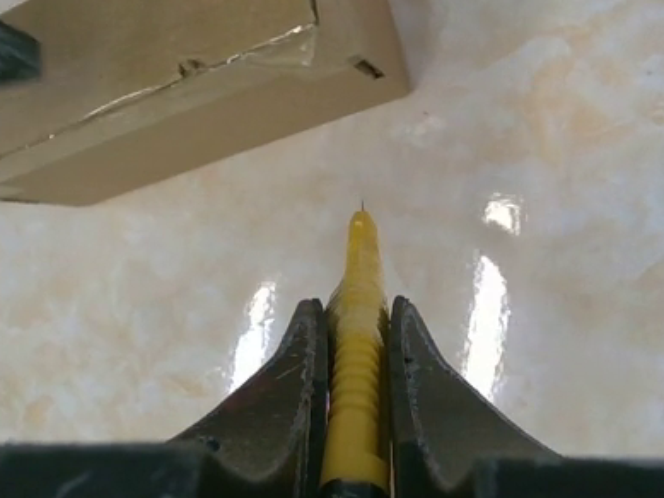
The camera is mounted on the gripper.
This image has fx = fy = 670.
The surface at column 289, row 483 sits 7cm from the camera.
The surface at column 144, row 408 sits 34cm from the camera.
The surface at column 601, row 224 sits 25cm from the camera.
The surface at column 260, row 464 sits 7cm from the camera.
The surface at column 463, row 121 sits 27cm from the camera.
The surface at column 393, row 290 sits 29cm from the camera.
